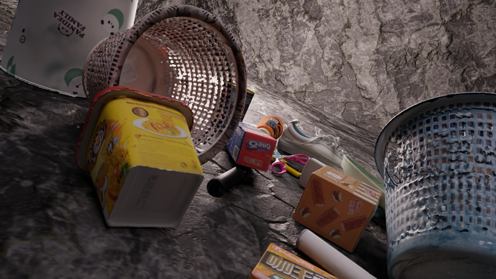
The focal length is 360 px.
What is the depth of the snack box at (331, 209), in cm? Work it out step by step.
Opposite edges: (304, 188), (369, 220)
Actual size ≈ 10.7 cm
Apparent size = √((369 − 304)² + (220 − 188)²) = 72 px
Depth = focal length × actual size / apparent size = 360 × 10.7 / 72 = 53.5 cm
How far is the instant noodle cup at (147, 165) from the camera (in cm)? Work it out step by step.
Opposite edges: (138, 90), (138, 227)
Actual size ≈ 14.5 cm
Apparent size = 227 − 90 = 137 px
Depth = focal length × actual size / apparent size = 360 × 14.5 / 137 = 38.1 cm
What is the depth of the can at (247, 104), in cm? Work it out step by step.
Opposite edges: (234, 83), (221, 129)
Actual size ≈ 11.5 cm
Apparent size = √((234 − 221)² + (129 − 83)²) = 48 px
Depth = focal length × actual size / apparent size = 360 × 11.5 / 48 = 86.2 cm
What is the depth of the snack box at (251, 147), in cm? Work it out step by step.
Opposite edges: (229, 140), (273, 154)
Actual size ≈ 8.4 cm
Apparent size = √((273 − 229)² + (154 − 140)²) = 46 px
Depth = focal length × actual size / apparent size = 360 × 8.4 / 46 = 65.7 cm
